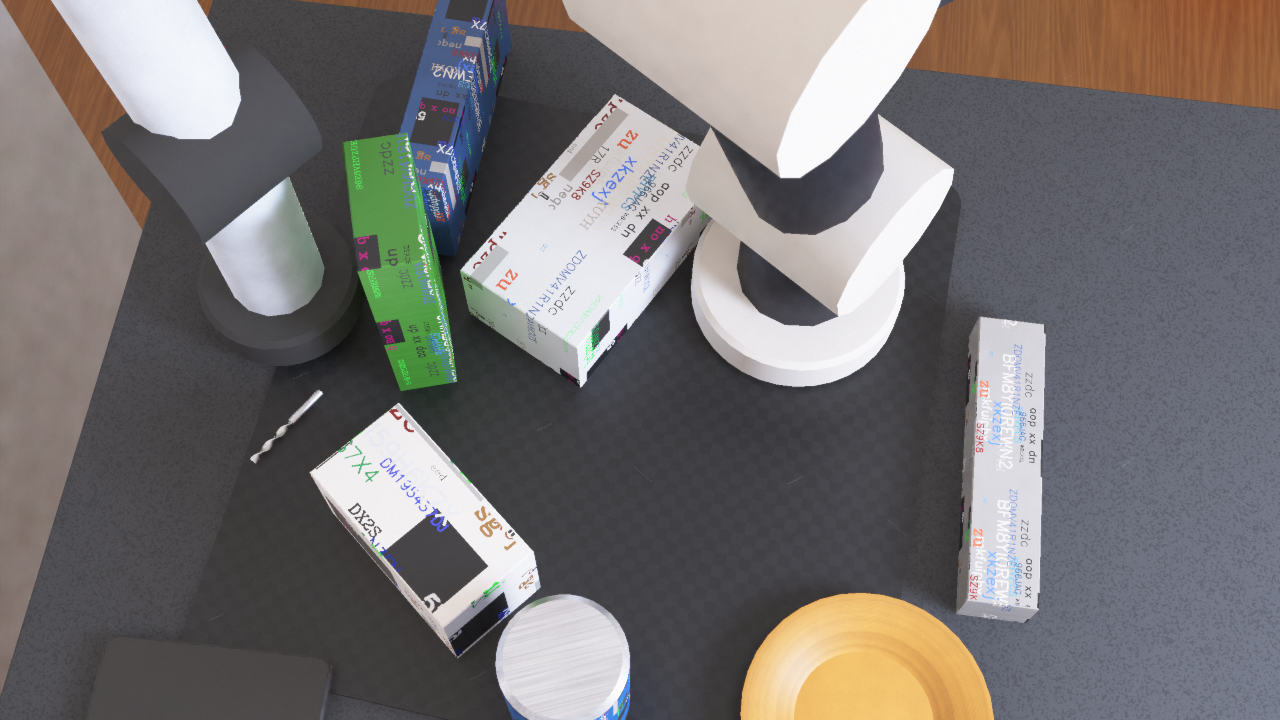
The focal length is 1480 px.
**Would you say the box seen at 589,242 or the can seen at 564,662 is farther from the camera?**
That would be the box.

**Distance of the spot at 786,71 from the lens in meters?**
The spot at 786,71 sits about 0.557 m away.

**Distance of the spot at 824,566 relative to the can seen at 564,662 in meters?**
Approximately 0.213 m.

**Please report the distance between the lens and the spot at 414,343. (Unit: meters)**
Estimated at 0.932 m.

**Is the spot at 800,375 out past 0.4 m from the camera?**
yep

